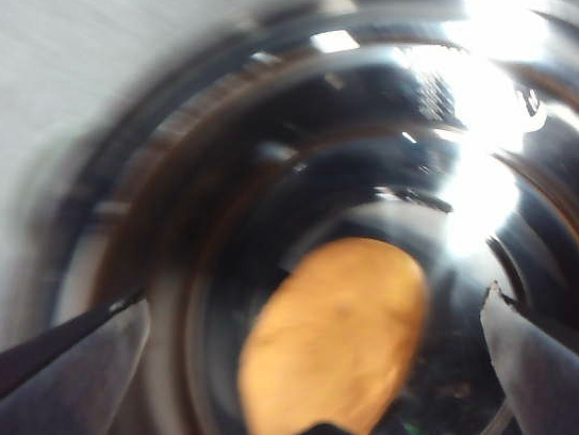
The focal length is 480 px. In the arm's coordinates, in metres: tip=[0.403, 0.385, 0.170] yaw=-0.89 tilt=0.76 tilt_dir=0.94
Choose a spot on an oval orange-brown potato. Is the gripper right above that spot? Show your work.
Oval orange-brown potato: pixel (335, 348)
Going straight down, the gripper lands at: (342, 319)
Offset right in the picture ≈ -0.003 m
Offset up in the picture ≈ -0.010 m
Picture right, in the arm's axes = (cos(yaw), sin(yaw)) = (cos(-0.89), sin(-0.89)) = (0.629, -0.777)
Picture up, in the arm's axes = (-sin(yaw), cos(yaw)) = (0.777, 0.629)
Move = offset right × picture right + offset up × picture up = -0.003 × (0.629, -0.777) + (-0.010) × (0.777, 0.629) = (-0.010, -0.004) m
Target = tip + move = (0.403, 0.385) + (-0.010, -0.004) = (0.393, 0.381) m
Length of the move = √((-0.010)² + (-0.004)²) = 0.011 m
Lined up (within 0.02 m)? 0.011 < 0.02, so yes
